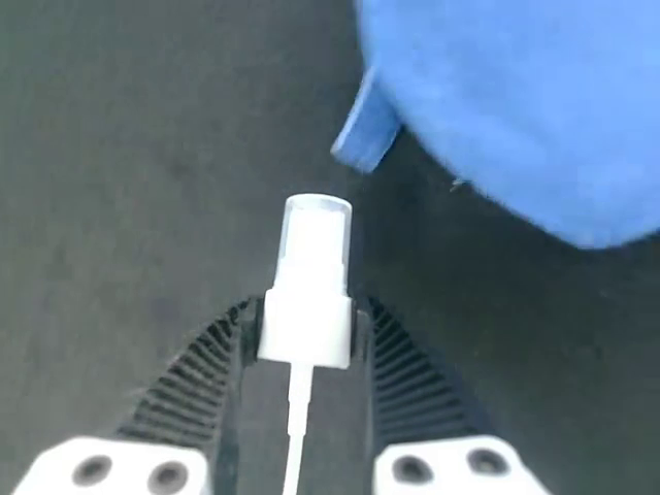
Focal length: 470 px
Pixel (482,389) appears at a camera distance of 135 mm.
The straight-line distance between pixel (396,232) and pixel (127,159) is 91 mm.
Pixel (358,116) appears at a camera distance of 128 mm.
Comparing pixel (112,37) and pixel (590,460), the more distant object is pixel (112,37).
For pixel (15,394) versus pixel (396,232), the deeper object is pixel (15,394).
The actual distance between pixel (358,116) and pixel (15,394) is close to 154 mm.
